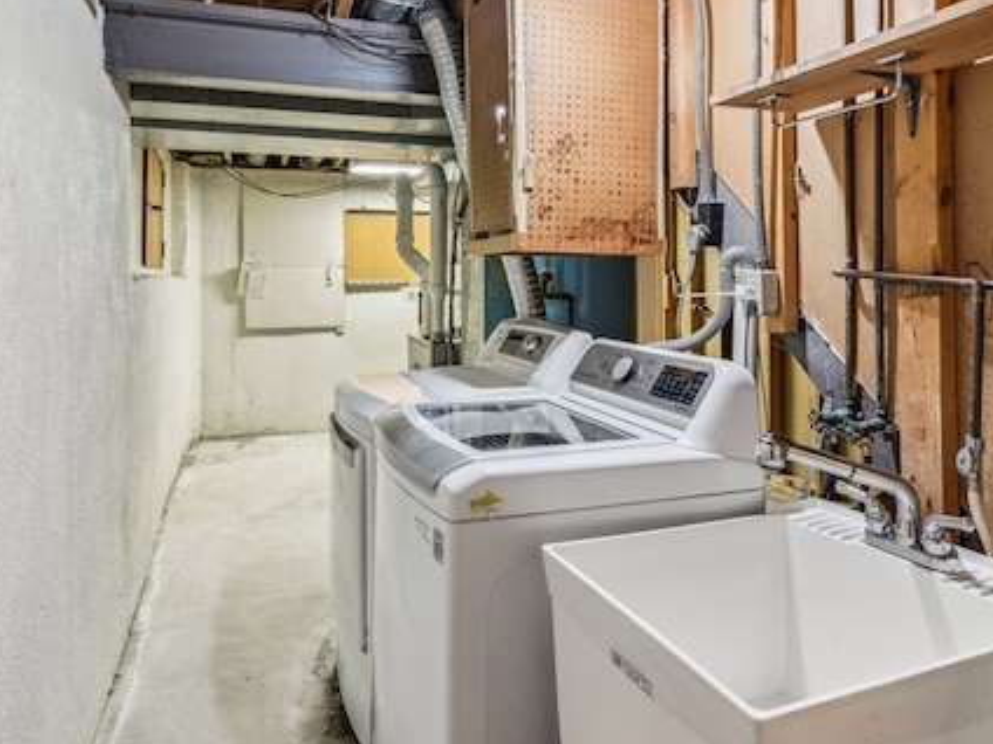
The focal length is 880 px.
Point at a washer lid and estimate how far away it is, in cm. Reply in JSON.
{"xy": [478, 434], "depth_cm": 159.7}
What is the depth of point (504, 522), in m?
1.352
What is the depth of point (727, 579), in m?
1.377
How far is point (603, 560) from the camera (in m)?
1.301
